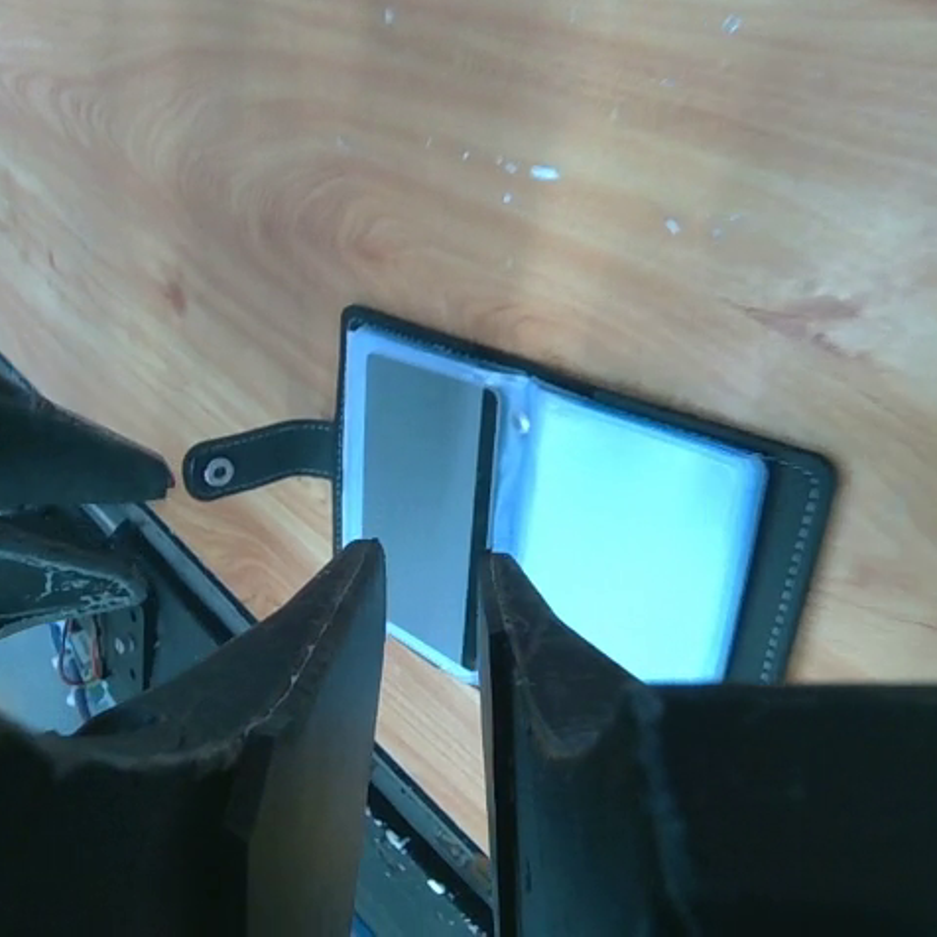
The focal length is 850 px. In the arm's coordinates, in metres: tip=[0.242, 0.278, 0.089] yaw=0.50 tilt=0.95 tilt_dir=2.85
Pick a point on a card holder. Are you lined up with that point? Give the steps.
Card holder: pixel (652, 508)
Where the gripper would land if lowered straight down: (641, 484)
Gap right in the image ≈ 0.003 m
Gap up in the image ≈ -0.005 m
Image right, in the arm's axes = (cos(yaw), sin(yaw)) = (cos(0.50), sin(0.50)) = (0.878, 0.479)
Image up, in the arm's axes = (-sin(yaw), cos(yaw)) = (-0.479, 0.878)
Move = gap right × image right + gap up × image up = 0.003 × (0.878, 0.479) + (-0.005) × (-0.479, 0.878) = (0.005, -0.003) m
Goal = tip + move = (0.242, 0.278) + (0.005, -0.003) = (0.247, 0.275) m
Distance to move = √(0.005² + (-0.003)²) = 0.006 m
Lined up (within 0.02 m)? 0.006 < 0.02, so yes
